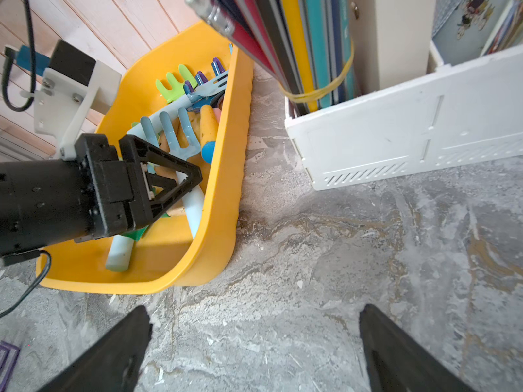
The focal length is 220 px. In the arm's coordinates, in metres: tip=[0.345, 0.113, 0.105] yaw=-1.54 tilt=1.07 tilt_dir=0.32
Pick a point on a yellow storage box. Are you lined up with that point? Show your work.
Yellow storage box: pixel (191, 48)
Spot straight below the gripper: (314, 325)
Gap right in the image ≈ -0.125 m
Gap up in the image ≈ 0.344 m
Image right, in the arm's axes = (cos(yaw), sin(yaw)) = (cos(-1.54), sin(-1.54)) = (0.031, -1.000)
Image up, in the arm's axes = (-sin(yaw), cos(yaw)) = (1.000, 0.031)
Move = gap right × image right + gap up × image up = -0.125 × (0.031, -1.000) + 0.344 × (1.000, 0.031) = (0.340, 0.136) m
Target = tip + move = (0.345, 0.113) + (0.340, 0.136) = (0.685, 0.249) m
Length of the move = √(0.340² + 0.136²) = 0.366 m
Lined up (within 0.02 m)? 0.366 ≥ 0.02, so no
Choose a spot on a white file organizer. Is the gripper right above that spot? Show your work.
White file organizer: pixel (496, 106)
Spot straight below the gripper: (314, 325)
Gap right in the image ≈ 0.129 m
Gap up in the image ≈ 0.097 m
Image right, in the arm's axes = (cos(yaw), sin(yaw)) = (cos(-1.54), sin(-1.54)) = (0.031, -1.000)
Image up, in the arm's axes = (-sin(yaw), cos(yaw)) = (1.000, 0.031)
Move = gap right × image right + gap up × image up = 0.129 × (0.031, -1.000) + 0.097 × (1.000, 0.031) = (0.101, -0.126) m
Target = tip + move = (0.345, 0.113) + (0.101, -0.126) = (0.446, -0.013) m
Length of the move = √(0.101² + (-0.126)²) = 0.161 m
Lined up (within 0.02 m)? 0.161 ≥ 0.02, so no
